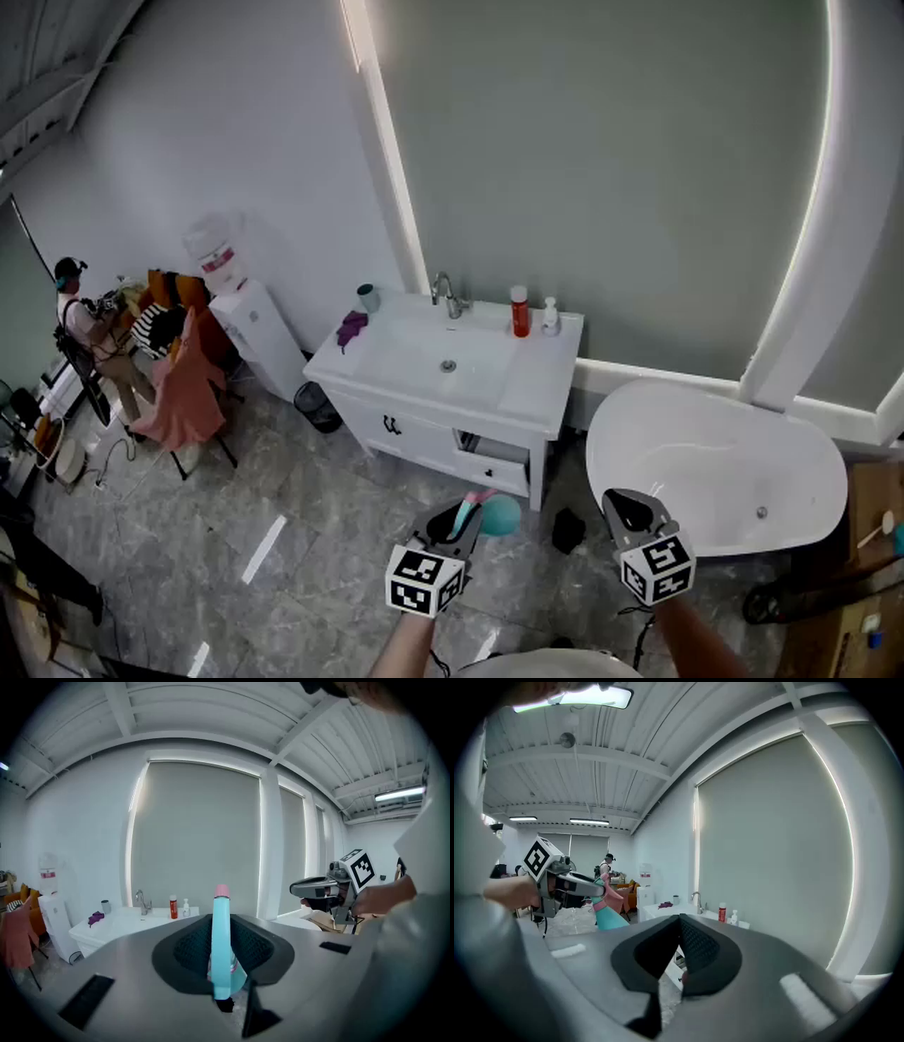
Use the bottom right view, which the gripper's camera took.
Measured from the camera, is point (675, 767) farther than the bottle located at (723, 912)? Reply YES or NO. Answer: YES
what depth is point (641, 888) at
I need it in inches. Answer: Depth: 83.1 in.
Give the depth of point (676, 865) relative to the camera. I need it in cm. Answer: The camera is 162.0 cm from point (676, 865).
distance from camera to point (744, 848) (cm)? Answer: 93.8 cm from the camera.
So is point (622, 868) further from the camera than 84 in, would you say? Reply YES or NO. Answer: YES
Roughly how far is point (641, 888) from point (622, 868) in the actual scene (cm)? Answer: I get 305.6 cm.
